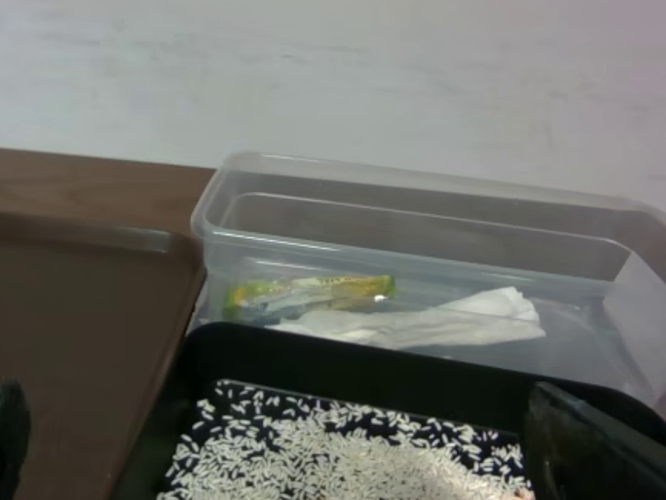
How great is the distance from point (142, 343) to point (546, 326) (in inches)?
12.02

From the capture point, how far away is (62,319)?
33.7cm

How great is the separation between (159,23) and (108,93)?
0.10 m

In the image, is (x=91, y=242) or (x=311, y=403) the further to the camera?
(x=91, y=242)

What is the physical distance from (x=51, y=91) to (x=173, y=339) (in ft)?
1.30

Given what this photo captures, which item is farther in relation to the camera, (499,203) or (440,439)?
(499,203)

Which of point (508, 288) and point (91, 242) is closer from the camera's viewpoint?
point (508, 288)

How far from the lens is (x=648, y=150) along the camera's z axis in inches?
24.45

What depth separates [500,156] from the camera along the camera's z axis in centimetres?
61.7

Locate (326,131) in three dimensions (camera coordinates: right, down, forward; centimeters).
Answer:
(-0.9, -14.0, 59.2)

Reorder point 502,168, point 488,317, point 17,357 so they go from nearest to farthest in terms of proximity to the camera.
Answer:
point 17,357, point 488,317, point 502,168

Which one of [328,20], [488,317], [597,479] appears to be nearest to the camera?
[597,479]

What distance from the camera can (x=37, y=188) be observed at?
19.79 inches

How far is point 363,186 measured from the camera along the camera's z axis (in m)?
0.39

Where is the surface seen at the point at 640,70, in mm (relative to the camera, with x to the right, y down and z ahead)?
(325, -193, 573)

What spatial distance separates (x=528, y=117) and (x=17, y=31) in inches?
23.05

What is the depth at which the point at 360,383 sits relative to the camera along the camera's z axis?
1.036 ft

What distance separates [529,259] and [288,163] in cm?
20.8

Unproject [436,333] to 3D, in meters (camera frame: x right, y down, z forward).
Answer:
(0.070, 0.057, 0.358)

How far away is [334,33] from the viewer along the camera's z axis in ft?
1.76

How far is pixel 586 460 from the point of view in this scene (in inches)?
3.25

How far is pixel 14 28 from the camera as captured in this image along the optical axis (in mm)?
511

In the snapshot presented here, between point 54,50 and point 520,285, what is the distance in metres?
0.54
